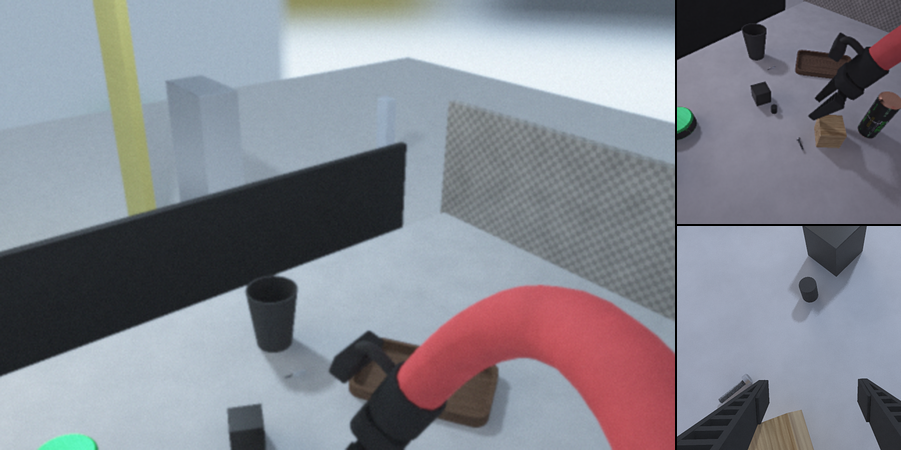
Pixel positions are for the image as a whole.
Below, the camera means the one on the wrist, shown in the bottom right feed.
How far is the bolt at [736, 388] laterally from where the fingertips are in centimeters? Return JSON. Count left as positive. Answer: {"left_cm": 7.6}
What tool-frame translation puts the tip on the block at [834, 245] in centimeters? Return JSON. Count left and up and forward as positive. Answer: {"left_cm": -2.1, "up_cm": 11.6, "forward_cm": 6.9}
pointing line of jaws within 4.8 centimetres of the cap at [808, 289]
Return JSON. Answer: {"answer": false}
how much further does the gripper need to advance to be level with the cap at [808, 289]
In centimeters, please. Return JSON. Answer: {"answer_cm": 7.8}
